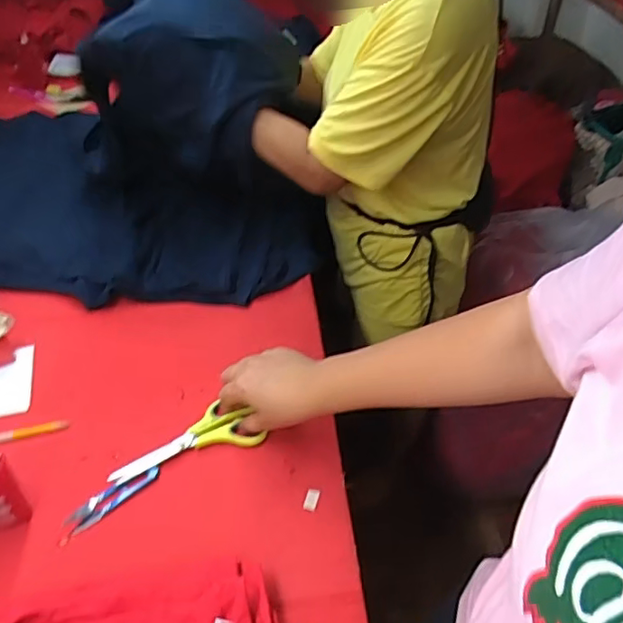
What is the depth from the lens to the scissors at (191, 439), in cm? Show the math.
Opposite edges: (107, 478), (266, 433)
Physical size across the view ~ 19.1 cm
Size in the image = sqrt((266 - 107)**2 + (478 - 433)**2) = 165 px
Focal length ~ 570 px
Depth = focal length * physical size / size in the image = 570 * 19.1 / 165 = 66.0 cm
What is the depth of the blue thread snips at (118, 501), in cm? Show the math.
Opposite edges: (67, 536), (160, 468)
Physical size across the view ~ 12.4 cm
Size in the image = sqrt((160 - 67)**2 + (536 - 468)**2) = 115 px
Depth = focal length * physical size / size in the image = 570 * 12.4 / 115 = 61.5 cm
